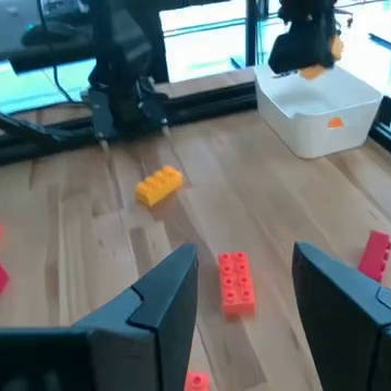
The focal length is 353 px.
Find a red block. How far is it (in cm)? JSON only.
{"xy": [237, 281], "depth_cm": 36.2}
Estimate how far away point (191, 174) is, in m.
0.529
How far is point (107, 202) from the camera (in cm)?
49.3
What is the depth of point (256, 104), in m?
0.668
